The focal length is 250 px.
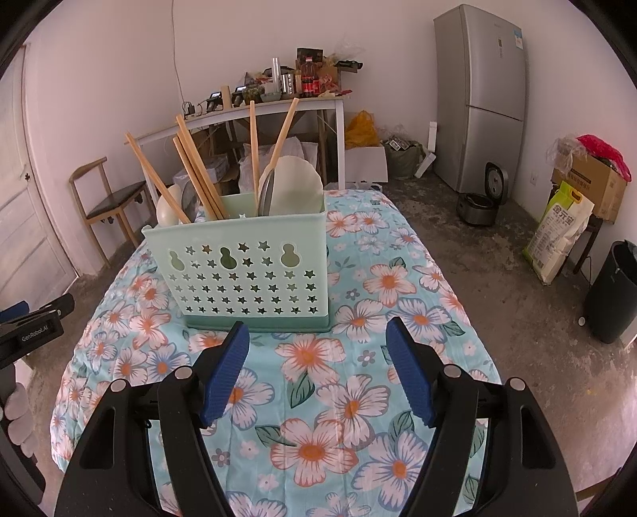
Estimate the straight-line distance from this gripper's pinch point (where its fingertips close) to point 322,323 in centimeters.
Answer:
14.7

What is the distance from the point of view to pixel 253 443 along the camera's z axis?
6.72 inches

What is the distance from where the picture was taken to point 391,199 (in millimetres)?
1703

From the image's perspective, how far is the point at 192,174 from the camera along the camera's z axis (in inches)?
9.29

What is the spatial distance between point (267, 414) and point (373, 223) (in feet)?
1.137

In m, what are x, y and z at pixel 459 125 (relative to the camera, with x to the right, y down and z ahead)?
(1.146, -1.096, 1.472)

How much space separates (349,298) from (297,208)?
5.43 inches

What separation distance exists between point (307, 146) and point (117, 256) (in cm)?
160.0

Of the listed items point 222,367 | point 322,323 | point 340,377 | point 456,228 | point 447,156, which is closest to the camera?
point 222,367

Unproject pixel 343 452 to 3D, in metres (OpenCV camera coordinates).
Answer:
(0.024, 0.164, 0.164)

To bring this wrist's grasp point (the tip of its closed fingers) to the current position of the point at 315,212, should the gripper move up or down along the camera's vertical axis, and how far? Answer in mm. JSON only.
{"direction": "up", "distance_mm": 84}

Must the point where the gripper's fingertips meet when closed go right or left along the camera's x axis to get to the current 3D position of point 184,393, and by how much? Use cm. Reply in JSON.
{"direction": "left", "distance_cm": 4.3}

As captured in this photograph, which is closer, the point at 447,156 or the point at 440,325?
the point at 440,325

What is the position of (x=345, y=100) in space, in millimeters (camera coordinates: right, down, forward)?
(269, -1456, 1844)

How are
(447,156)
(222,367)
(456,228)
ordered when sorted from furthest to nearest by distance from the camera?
(447,156), (456,228), (222,367)

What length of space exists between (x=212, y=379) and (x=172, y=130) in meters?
1.344

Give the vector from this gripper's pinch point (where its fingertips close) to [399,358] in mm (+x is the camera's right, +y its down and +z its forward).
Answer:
(35, 5, -34)

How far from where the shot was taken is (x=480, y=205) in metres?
1.327

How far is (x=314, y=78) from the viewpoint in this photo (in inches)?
45.93

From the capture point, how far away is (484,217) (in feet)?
4.240

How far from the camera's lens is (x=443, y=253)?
1.182 meters

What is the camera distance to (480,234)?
1.302 m

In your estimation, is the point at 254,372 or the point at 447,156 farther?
the point at 447,156

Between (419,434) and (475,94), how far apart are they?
2044mm

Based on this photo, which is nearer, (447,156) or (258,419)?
(258,419)

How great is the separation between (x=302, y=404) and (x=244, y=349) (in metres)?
0.138

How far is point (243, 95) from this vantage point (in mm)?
1144
